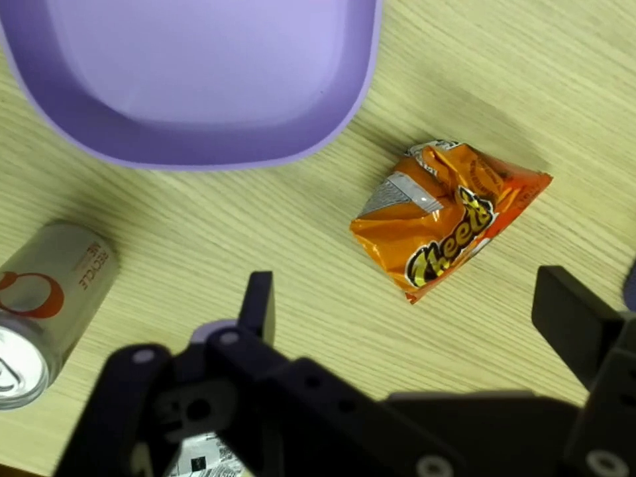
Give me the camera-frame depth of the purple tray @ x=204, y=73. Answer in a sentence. The distance from the camera to the purple tray @ x=204, y=73 is 0.270 meters.
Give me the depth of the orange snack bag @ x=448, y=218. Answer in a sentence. The distance from the camera to the orange snack bag @ x=448, y=218 is 0.246 meters.
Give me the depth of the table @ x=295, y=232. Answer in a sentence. The distance from the camera to the table @ x=295, y=232 is 0.319 meters.
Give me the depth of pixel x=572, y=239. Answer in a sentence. The distance from the camera to pixel x=572, y=239 is 0.331 meters.
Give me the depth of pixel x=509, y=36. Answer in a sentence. The distance from the camera to pixel x=509, y=36 is 0.269 meters.
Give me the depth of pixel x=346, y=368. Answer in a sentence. The distance from the camera to pixel x=346, y=368 is 0.375 meters.
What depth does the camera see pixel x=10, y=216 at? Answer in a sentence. The range from the camera to pixel x=10, y=216 is 0.305 meters.
